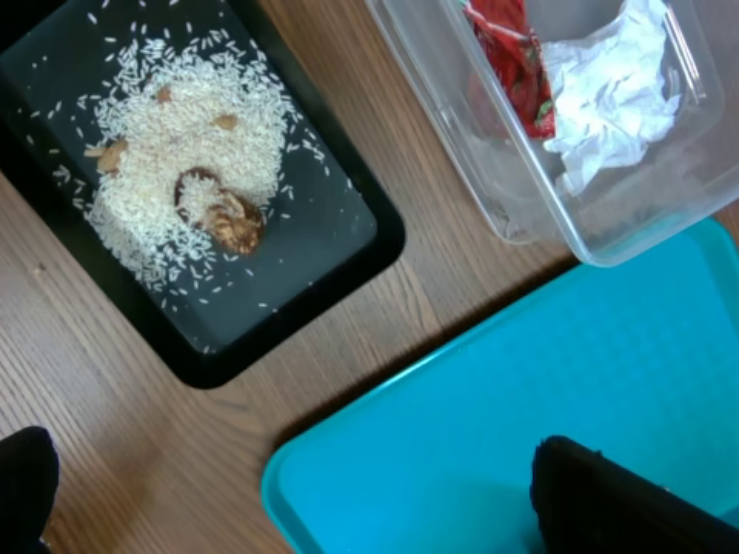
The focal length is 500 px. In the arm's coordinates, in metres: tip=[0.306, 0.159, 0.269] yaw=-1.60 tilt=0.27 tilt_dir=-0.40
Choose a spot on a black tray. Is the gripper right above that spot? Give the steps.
Black tray: pixel (328, 246)
Spot straight below the gripper: (259, 248)
Gap right in the image: about 0.051 m
Gap up in the image: about 0.001 m
Image right, in the arm's axes = (cos(yaw), sin(yaw)) = (cos(-1.60), sin(-1.60)) = (-0.029, -1.000)
Image up, in the arm's axes = (-sin(yaw), cos(yaw)) = (1.000, -0.029)
Move = gap right * image right + gap up * image up = 0.051 * (-0.029, -1.000) + 0.001 * (1.000, -0.029) = (0.000, -0.051) m
Target = tip + move = (0.306, 0.159) + (0.000, -0.051) = (0.306, 0.108) m
Length of the move = sqrt(0.000^2 + (-0.051)^2) = 0.051 m
Lined up (within 0.02 m)? 0.051 >= 0.02, so no
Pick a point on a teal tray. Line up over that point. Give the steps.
Teal tray: pixel (625, 362)
Spot straight below the gripper: (259, 248)
Gap right in the image: about 0.298 m
Gap up in the image: about -0.094 m
Image right, in the arm's axes = (cos(yaw), sin(yaw)) = (cos(-1.60), sin(-1.60)) = (-0.029, -1.000)
Image up, in the arm's axes = (-sin(yaw), cos(yaw)) = (1.000, -0.029)
Move = gap right * image right + gap up * image up = 0.298 * (-0.029, -1.000) + (-0.094) * (1.000, -0.029) = (-0.103, -0.295) m
Target = tip + move = (0.306, 0.159) + (-0.103, -0.295) = (0.203, -0.136) m
Length of the move = sqrt((-0.103)^2 + (-0.295)^2) = 0.312 m
Lined up before the move (within 0.02 m)? 0.312 >= 0.02, so no
